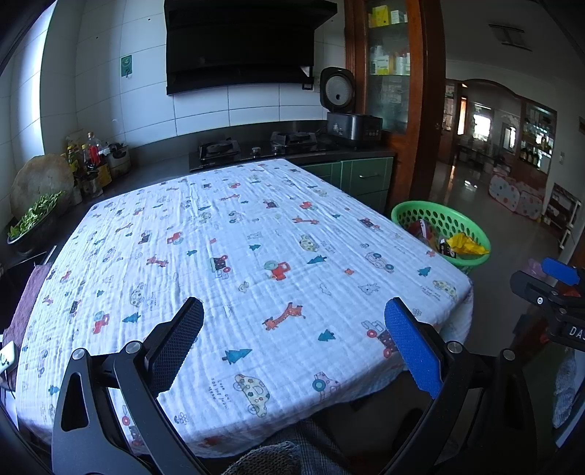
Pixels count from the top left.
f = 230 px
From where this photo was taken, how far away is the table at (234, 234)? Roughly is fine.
16 inches
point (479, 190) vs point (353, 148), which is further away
point (479, 190)
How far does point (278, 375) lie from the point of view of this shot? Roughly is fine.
7 inches
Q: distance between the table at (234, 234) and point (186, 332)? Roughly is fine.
13 inches
